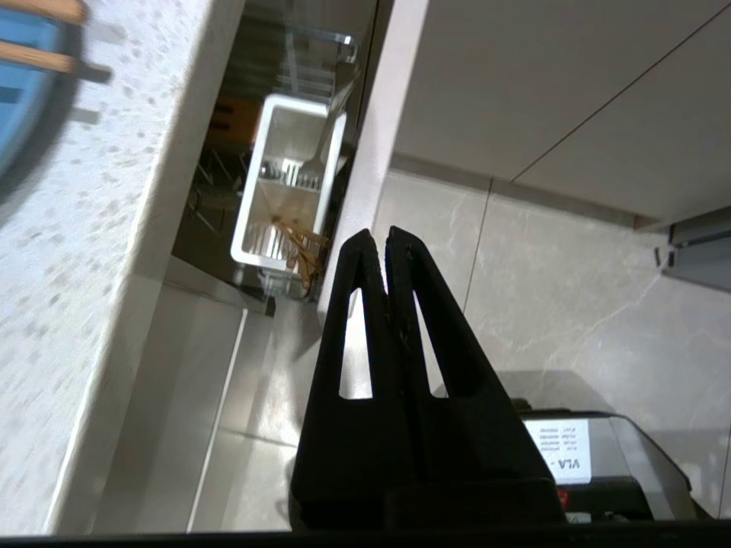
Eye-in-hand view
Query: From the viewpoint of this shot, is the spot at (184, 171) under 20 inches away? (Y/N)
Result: Y
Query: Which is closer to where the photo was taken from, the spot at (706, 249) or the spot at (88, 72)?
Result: The spot at (88, 72)
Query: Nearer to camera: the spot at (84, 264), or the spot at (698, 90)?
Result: The spot at (84, 264)
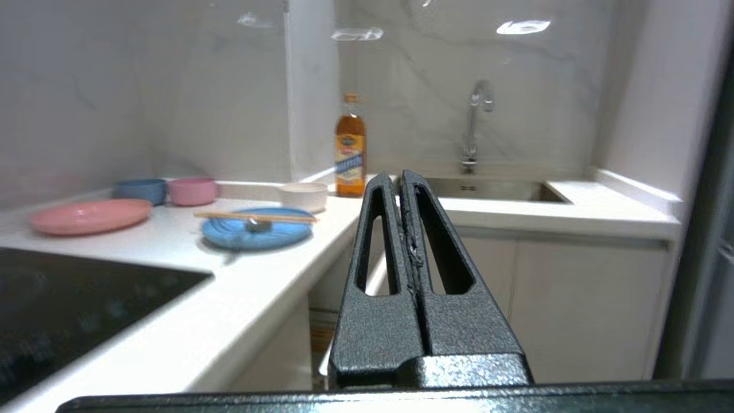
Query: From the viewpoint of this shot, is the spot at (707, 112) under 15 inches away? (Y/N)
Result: N
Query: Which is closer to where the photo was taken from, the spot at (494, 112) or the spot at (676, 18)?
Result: The spot at (676, 18)
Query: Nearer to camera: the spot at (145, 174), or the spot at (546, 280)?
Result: The spot at (546, 280)
